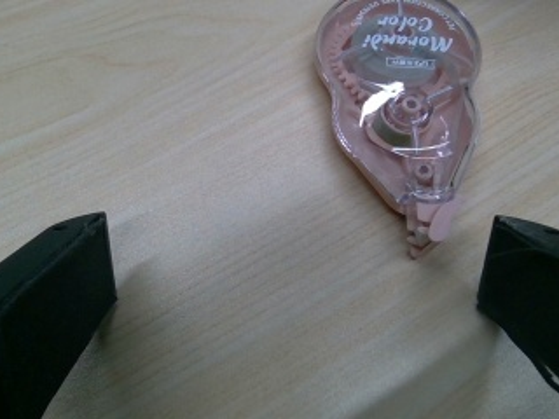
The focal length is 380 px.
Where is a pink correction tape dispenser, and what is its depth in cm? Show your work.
Position in the image: (397, 46)
Edges: (334, 128), (476, 128)
Size in the image = 476 - 334 = 142 px
Real size ≈ 4.0 cm
Distance = focal length · real size / size in the image = 380 · 4.0 / 142 = 10.7 cm
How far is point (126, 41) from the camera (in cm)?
14.0
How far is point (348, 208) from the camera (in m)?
0.109
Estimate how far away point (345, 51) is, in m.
0.120
